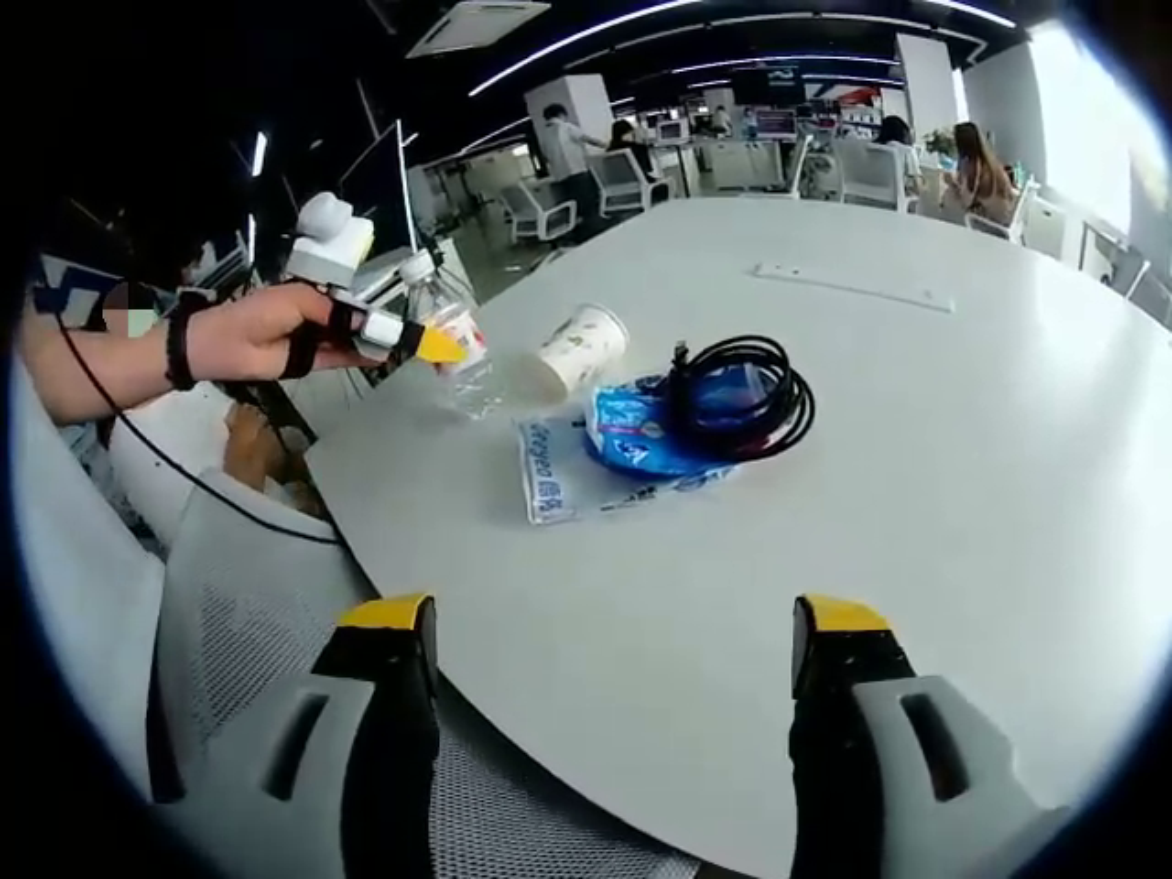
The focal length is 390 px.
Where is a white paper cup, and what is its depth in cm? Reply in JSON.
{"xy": [588, 343], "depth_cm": 34.5}
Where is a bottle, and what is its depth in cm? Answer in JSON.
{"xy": [436, 303], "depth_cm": 31.1}
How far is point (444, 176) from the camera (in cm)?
406.5
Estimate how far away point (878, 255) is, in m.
0.47
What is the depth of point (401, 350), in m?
0.28
